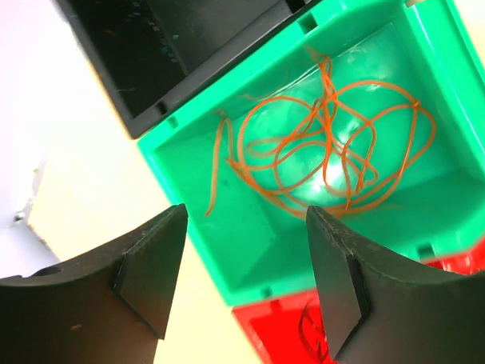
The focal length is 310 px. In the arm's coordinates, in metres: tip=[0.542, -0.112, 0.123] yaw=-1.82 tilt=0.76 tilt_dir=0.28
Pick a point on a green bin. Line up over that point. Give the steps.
Green bin: pixel (393, 31)
Where the gripper would land: (305, 169)
Gap right in the picture ≈ 0.054 m
Gap up in the picture ≈ 0.089 m
Picture right, in the arm's axes = (cos(yaw), sin(yaw)) = (cos(-1.82), sin(-1.82)) = (-0.247, -0.969)
Picture up, in the arm's axes = (-sin(yaw), cos(yaw)) = (0.969, -0.247)
Move = gap right * picture right + gap up * picture up = 0.054 * (-0.247, -0.969) + 0.089 * (0.969, -0.247) = (0.073, -0.074) m
Goal = tip + move = (0.542, -0.112) + (0.073, -0.074) = (0.615, -0.186) m
Length of the move = sqrt(0.073^2 + (-0.074)^2) = 0.104 m
Lined up before the move (within 0.02 m)? 0.104 >= 0.02, so no
